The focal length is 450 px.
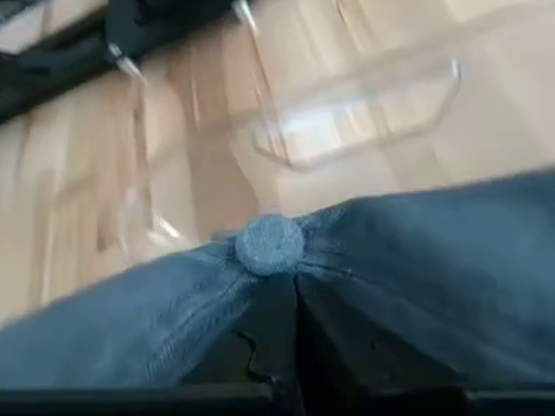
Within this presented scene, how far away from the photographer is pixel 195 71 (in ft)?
1.137

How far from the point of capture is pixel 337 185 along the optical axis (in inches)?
10.02

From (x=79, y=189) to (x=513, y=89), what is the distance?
0.290 m

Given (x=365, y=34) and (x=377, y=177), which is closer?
(x=377, y=177)

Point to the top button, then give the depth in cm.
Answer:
[269,245], 10.7 cm

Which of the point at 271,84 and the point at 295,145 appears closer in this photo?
the point at 295,145

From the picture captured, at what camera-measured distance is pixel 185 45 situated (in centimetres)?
36.8

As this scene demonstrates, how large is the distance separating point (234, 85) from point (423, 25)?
0.427ft

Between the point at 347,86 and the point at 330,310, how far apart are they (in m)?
0.227

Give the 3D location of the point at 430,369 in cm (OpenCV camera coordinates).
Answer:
(2.1, 2.3, 6.4)

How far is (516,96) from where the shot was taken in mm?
243

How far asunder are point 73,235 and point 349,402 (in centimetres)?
29.2

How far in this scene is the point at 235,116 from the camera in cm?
30.8

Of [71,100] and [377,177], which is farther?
[71,100]

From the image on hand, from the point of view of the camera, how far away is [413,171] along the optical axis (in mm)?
242

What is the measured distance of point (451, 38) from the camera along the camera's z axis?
0.276 meters

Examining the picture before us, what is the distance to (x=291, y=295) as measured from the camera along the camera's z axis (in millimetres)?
90

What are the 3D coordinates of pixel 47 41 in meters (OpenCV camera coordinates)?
(-0.215, -0.156, 0.409)
